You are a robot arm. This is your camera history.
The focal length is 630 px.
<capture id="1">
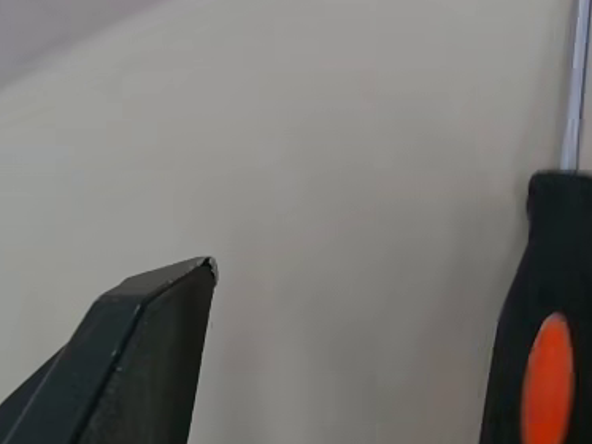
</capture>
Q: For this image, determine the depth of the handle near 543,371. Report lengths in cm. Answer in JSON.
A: {"result_cm": 11.8}
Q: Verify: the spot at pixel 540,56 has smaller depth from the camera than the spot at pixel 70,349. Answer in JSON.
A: {"result": false}
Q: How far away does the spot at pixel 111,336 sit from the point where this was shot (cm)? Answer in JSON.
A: {"result_cm": 7.2}
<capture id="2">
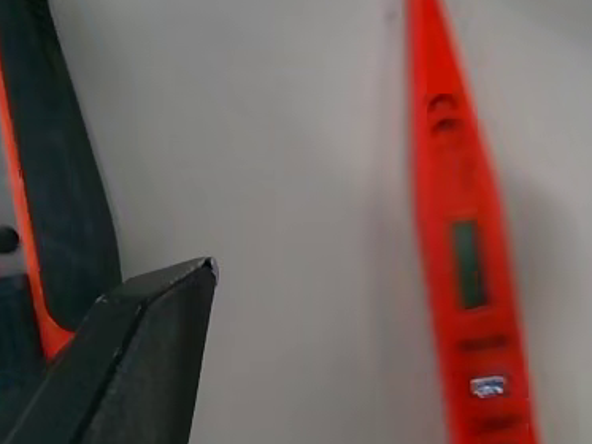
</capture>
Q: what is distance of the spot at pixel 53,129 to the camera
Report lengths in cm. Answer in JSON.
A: {"result_cm": 12.3}
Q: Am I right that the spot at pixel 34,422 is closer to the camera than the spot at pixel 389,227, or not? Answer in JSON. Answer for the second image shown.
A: {"result": true}
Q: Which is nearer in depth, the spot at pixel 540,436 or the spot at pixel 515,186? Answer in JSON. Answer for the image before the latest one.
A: {"result": "spot at pixel 540,436"}
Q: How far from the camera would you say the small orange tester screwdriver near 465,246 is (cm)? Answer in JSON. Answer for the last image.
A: {"result_cm": 11.7}
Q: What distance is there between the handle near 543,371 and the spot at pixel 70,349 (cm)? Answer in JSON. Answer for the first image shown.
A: {"result_cm": 8.8}
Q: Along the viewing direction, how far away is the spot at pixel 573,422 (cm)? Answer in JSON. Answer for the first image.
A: {"result_cm": 11.3}
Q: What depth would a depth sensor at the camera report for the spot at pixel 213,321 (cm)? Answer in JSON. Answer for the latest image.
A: {"result_cm": 12.9}
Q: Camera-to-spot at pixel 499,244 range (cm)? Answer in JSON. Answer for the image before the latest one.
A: {"result_cm": 14.7}
